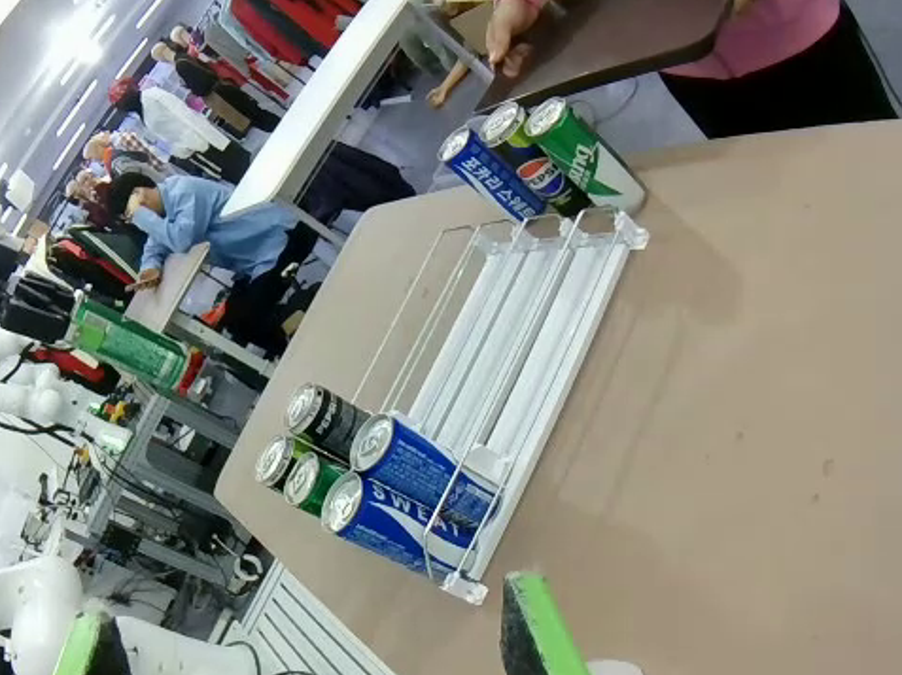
### Which way along the image's horizontal axis does the rack at <485, 377> need to go to meet the green can at <312, 475>? Reply with left or right.
left

### Considering only width, is the blue can at <392, 452> narrow enough to pass between fingers opened to 30 millimetres? (yes/no)
no

### What displacement of the green can at <312, 475>, in camera-frame left/right, up/down and forward/back, would make it coincide with the blue can at <392, 452>? In millimetres, please. Count right and up and forward as positive.
67, 24, -73

